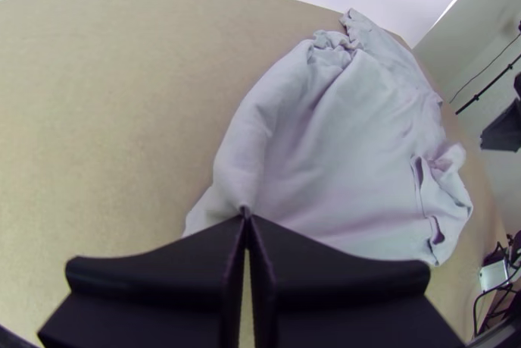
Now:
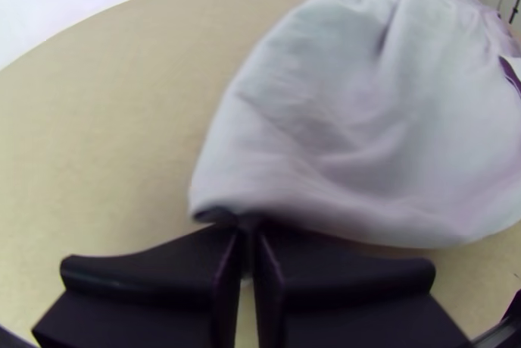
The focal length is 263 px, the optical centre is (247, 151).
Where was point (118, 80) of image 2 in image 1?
[102, 69]
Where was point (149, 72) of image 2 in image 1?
[126, 72]
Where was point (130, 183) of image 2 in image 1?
[97, 156]
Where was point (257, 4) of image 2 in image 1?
[226, 35]
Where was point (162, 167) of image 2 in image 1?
[120, 153]
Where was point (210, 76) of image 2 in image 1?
[168, 94]
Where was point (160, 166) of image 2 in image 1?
[119, 151]
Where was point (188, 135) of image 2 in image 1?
[142, 135]
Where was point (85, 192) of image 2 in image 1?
[63, 153]
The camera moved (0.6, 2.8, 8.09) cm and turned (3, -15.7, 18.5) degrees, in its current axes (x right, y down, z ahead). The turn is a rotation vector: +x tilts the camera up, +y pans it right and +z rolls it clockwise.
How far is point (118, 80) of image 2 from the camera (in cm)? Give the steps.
In image 1: (102, 69)
Lens distortion: too large to triangulate
Depth ≈ 19.3 cm
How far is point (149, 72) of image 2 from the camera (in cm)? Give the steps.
In image 1: (126, 72)
Lens distortion: too large to triangulate
Depth ≈ 19.5 cm
